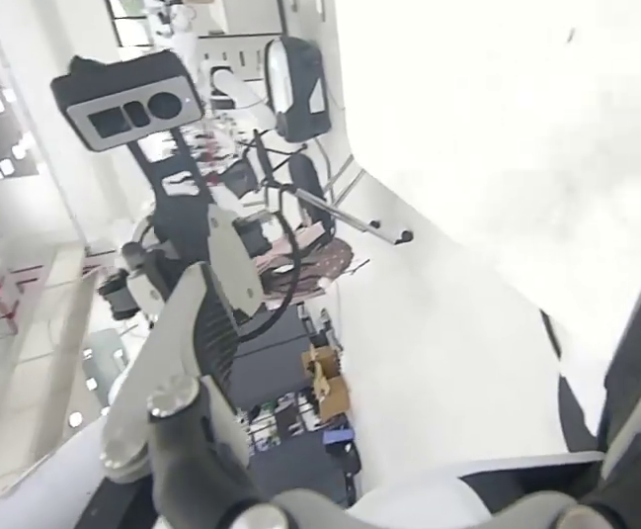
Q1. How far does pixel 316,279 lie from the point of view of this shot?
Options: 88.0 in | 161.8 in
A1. 88.0 in

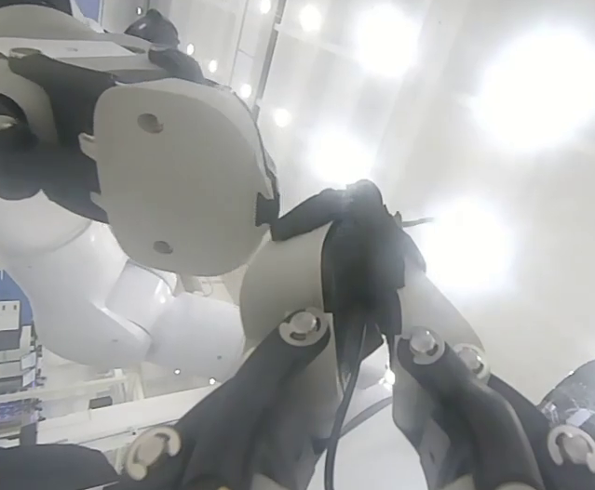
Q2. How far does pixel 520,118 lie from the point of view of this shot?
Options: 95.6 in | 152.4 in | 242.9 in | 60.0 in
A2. 152.4 in

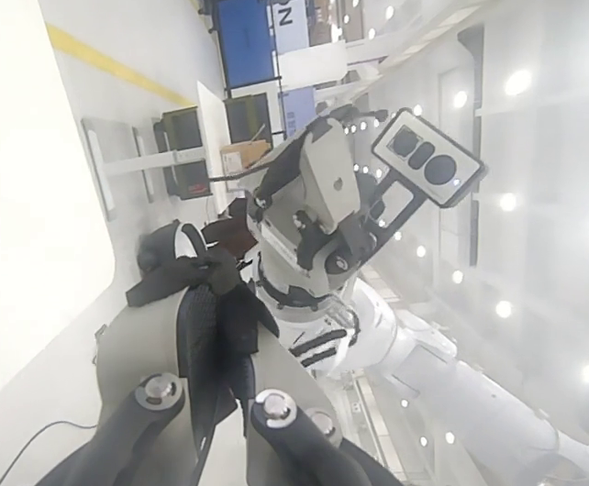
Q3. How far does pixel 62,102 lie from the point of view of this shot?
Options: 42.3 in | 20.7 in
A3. 20.7 in

